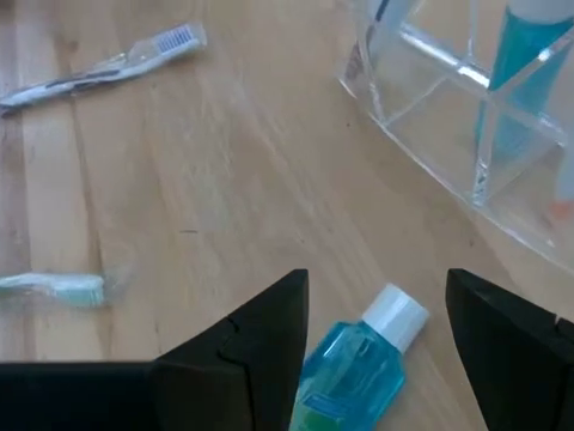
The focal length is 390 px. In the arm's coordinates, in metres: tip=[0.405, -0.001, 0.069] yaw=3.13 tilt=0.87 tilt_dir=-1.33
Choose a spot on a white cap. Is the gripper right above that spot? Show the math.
White cap: pixel (395, 316)
Where the gripper would land: (403, 320)
Offset right in the picture ≈ -0.003 m
Offset up in the picture ≈ 0.002 m
Picture right, in the arm's axes = (cos(yaw), sin(yaw)) = (cos(3.13), sin(3.13)) = (-1.000, 0.012)
Picture up, in the arm's axes = (-sin(yaw), cos(yaw)) = (-0.012, -1.000)
Move = offset right × picture right + offset up × picture up = -0.003 × (-1.000, 0.012) + 0.002 × (-0.012, -1.000) = (0.003, -0.002) m
New position = tip + move = (0.405, -0.001) + (0.003, -0.002) = (0.408, -0.003) m
Distance to move = √(0.003² + (-0.002)²) = 0.004 m
Lined up (within 0.02 m)? 0.004 < 0.02, so yes
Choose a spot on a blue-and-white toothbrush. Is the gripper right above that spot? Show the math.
Blue-and-white toothbrush: pixel (179, 41)
Where the gripper would land: (403, 320)
Offset right in the picture ≈ -0.142 m
Offset up in the picture ≈ 0.200 m
Picture right, in the arm's axes = (cos(yaw), sin(yaw)) = (cos(3.13), sin(3.13)) = (-1.000, 0.012)
Picture up, in the arm's axes = (-sin(yaw), cos(yaw)) = (-0.012, -1.000)
Move = offset right × picture right + offset up × picture up = -0.142 × (-1.000, 0.012) + 0.200 × (-0.012, -1.000) = (0.140, -0.202) m
New position = tip + move = (0.405, -0.001) + (0.140, -0.202) = (0.545, -0.203) m
Distance to move = √(0.140² + (-0.202)²) = 0.246 m
Lined up (within 0.02 m)? 0.246 ≥ 0.02, so no
